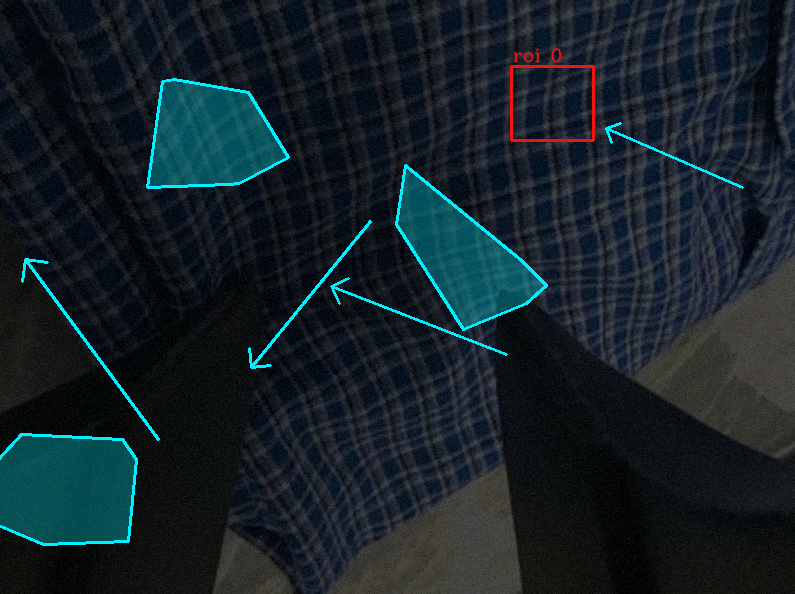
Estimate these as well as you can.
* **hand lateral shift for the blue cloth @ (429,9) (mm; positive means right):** 9
